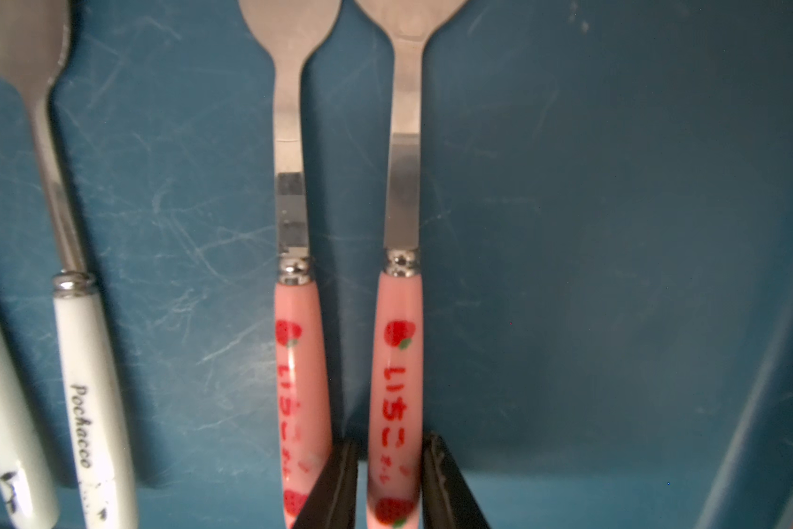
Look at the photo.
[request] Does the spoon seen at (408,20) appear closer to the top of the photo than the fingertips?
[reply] Yes.
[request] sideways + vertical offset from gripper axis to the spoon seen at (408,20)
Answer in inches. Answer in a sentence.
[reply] To center the spoon seen at (408,20) on the tool axis, the gripper moves 0.1 inches right and 4.1 inches up.
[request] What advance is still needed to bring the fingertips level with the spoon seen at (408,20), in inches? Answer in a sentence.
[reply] The axial distance from the jaws to the spoon seen at (408,20) is 0.8 inches.
